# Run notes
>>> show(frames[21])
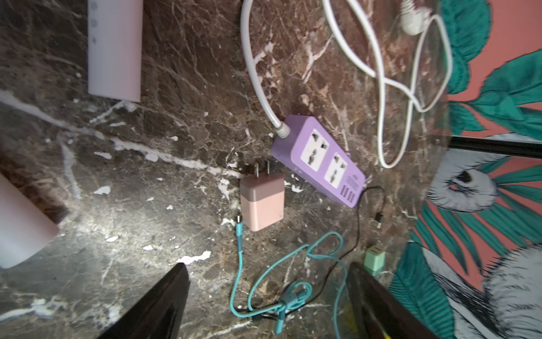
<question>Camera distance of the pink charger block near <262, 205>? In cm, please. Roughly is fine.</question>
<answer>~18 centimeters.</answer>
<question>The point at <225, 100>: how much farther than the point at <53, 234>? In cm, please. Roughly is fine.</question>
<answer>~6 centimeters.</answer>
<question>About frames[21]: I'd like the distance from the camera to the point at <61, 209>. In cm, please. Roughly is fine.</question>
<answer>~12 centimeters.</answer>
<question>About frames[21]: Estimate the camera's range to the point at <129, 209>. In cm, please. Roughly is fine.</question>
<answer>~14 centimeters.</answer>
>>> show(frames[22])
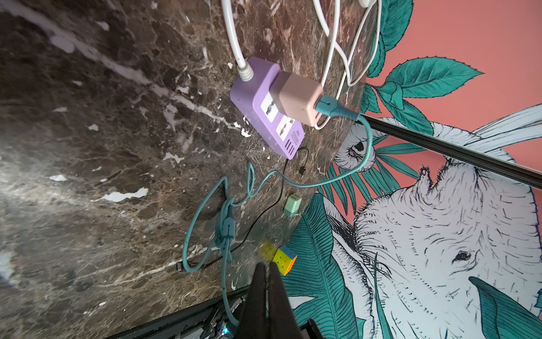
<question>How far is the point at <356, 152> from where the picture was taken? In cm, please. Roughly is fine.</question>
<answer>~83 centimeters.</answer>
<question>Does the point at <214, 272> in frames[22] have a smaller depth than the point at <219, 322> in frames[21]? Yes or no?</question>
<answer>No.</answer>
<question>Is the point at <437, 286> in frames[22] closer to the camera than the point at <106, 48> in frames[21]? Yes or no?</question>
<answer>No.</answer>
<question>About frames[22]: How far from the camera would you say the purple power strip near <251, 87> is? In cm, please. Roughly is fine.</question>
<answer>~18 centimeters.</answer>
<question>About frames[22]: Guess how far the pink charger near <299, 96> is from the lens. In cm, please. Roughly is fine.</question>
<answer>~17 centimeters.</answer>
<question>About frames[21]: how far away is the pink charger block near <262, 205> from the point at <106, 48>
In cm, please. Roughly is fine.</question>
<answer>~15 centimeters.</answer>
